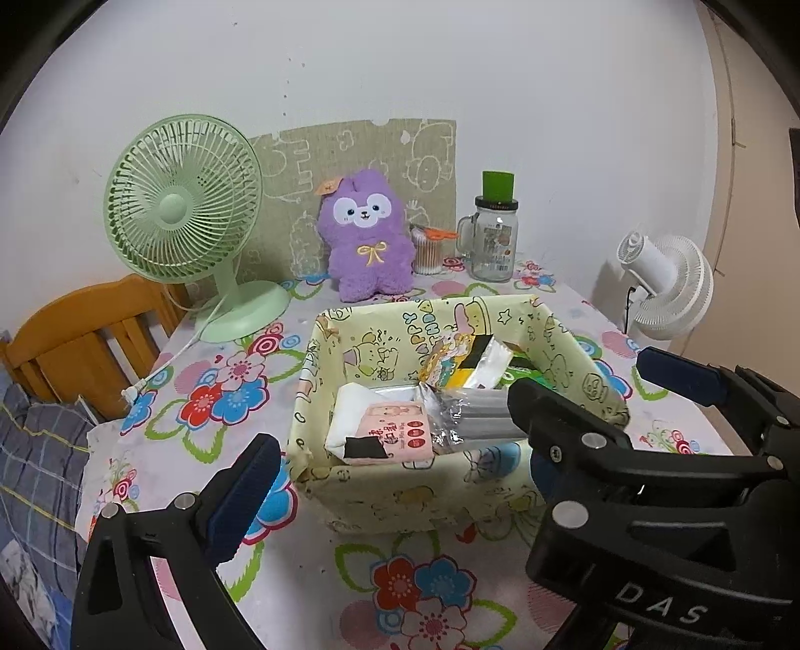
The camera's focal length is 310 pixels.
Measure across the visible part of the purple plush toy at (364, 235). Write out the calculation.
Actual size ≈ 12.1 cm
Endpoints: (329, 245), (405, 225)
Size in the image = √((405 - 329)² + (245 - 225)²) = 79 px
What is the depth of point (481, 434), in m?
0.17
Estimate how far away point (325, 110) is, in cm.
38.7
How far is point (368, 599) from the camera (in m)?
0.15
